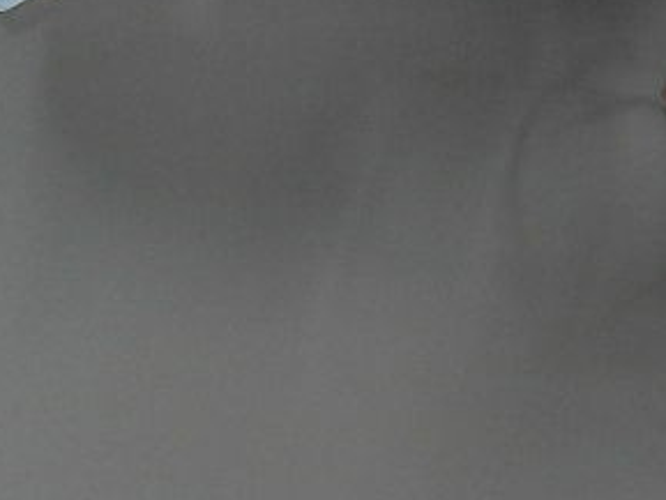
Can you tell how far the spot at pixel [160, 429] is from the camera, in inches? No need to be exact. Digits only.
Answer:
15
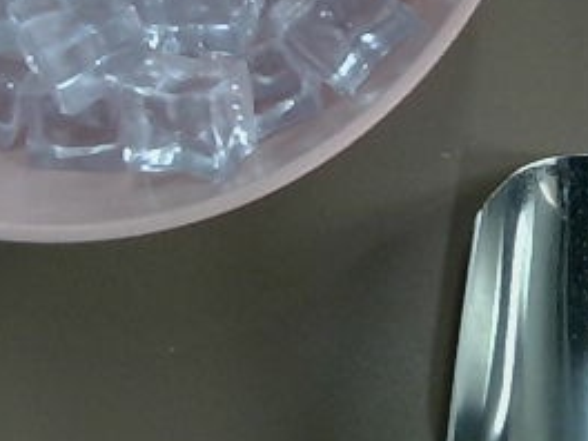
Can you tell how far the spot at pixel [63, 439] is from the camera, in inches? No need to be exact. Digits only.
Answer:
13
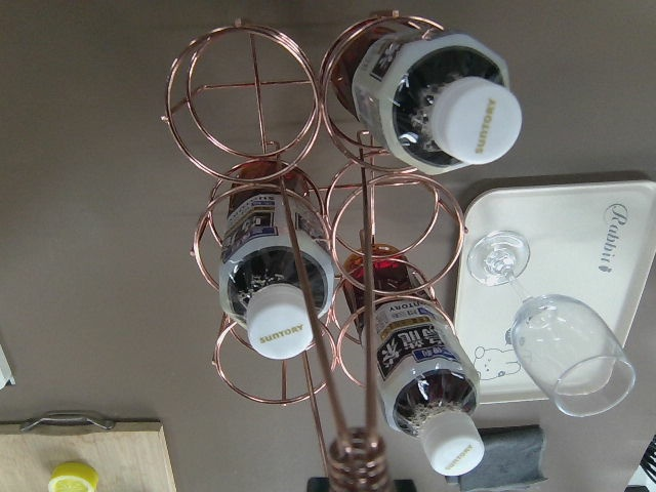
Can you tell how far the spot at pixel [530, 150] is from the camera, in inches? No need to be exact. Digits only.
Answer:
19
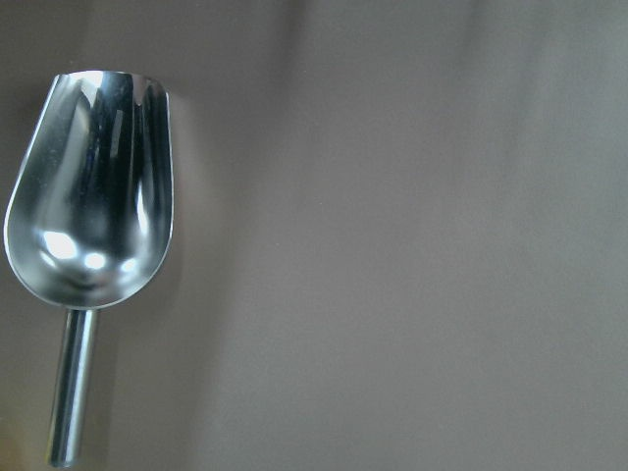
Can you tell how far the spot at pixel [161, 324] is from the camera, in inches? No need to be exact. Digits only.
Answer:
12
